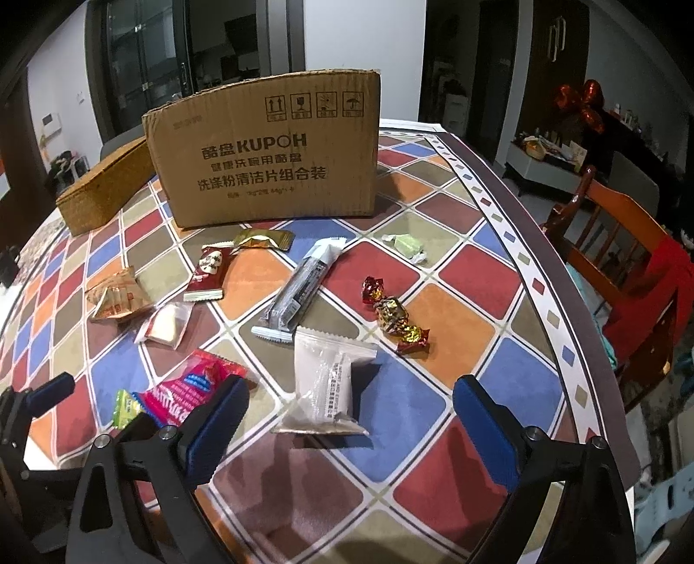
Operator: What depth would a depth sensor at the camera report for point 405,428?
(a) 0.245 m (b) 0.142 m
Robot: (b) 0.142 m
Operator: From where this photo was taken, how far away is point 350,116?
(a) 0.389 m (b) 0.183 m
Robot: (b) 0.183 m
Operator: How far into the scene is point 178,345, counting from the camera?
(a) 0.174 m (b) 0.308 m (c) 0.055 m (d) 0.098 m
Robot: (a) 0.174 m
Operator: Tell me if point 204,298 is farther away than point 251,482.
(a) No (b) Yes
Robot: (b) Yes
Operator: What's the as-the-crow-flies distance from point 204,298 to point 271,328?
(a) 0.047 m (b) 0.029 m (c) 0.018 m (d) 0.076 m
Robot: (d) 0.076 m
